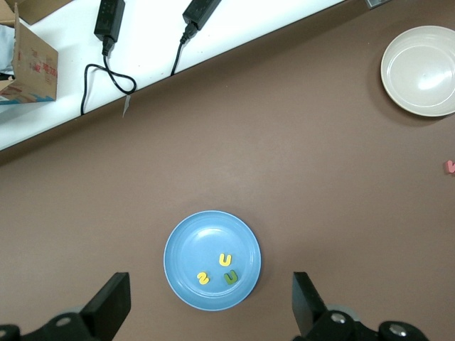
(1) Still short of the blue plate near (x=188, y=242) after the jaws advance 20 inches straight ahead? True or false?
Solution: False
(2) how far sideways is the blue plate near (x=188, y=242) from the tool tip
Measure in inches. A rough figure will do.
Solution: left: 3
